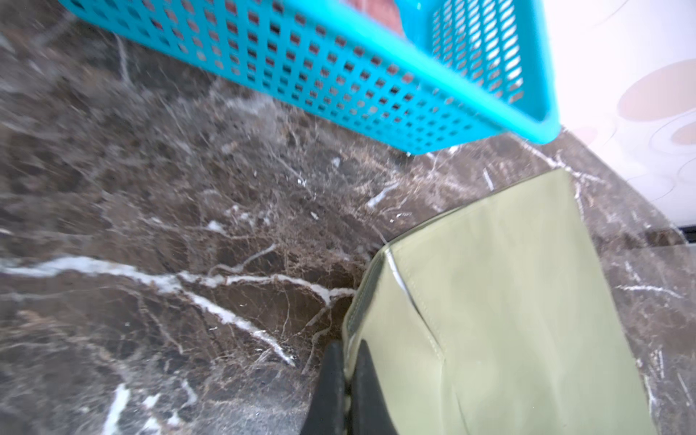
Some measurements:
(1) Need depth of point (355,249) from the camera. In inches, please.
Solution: roughly 7.9 in
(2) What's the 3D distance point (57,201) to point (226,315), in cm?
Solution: roughly 10.8 cm
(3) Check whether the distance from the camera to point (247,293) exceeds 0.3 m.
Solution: no
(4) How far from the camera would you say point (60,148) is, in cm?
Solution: roughly 13.9 cm
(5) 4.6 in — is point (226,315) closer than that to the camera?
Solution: no
